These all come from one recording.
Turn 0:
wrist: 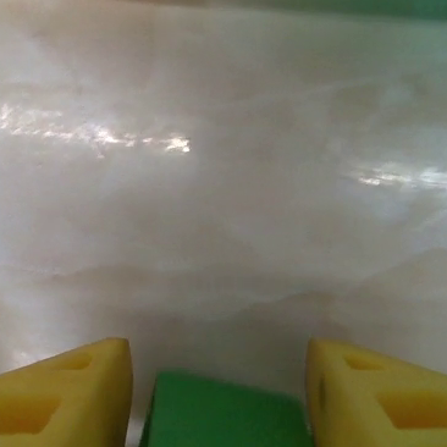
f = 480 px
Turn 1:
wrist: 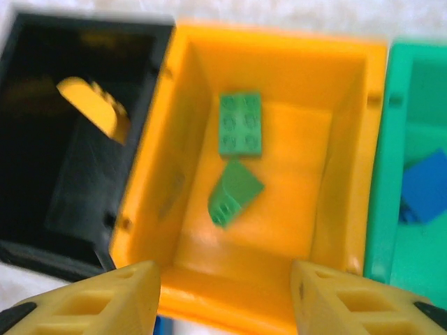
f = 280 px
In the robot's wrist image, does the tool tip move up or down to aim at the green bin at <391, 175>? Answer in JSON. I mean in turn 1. {"answer": "up"}
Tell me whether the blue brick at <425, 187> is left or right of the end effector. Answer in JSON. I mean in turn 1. {"answer": "right"}
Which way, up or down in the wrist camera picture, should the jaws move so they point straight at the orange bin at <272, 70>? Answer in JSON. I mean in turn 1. {"answer": "up"}
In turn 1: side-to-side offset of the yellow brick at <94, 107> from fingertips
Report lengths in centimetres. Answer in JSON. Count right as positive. {"right_cm": -10.1}
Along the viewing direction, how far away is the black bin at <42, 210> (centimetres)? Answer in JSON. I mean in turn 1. {"answer_cm": 23.0}
